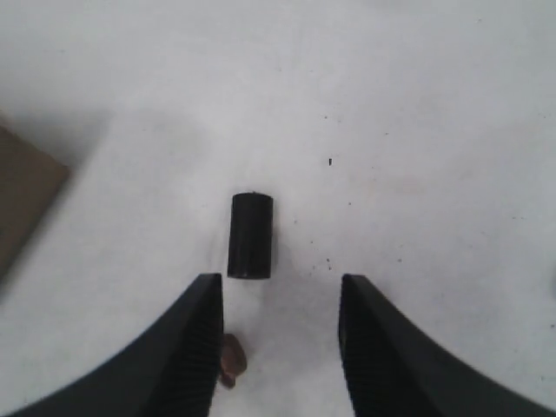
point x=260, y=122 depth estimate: 0.202m.
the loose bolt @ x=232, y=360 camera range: 0.167m.
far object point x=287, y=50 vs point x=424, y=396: Point x=287, y=50.
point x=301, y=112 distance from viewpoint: 0.202m.
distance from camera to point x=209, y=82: 0.208m.
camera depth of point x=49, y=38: 0.216m.
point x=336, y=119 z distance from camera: 0.201m.
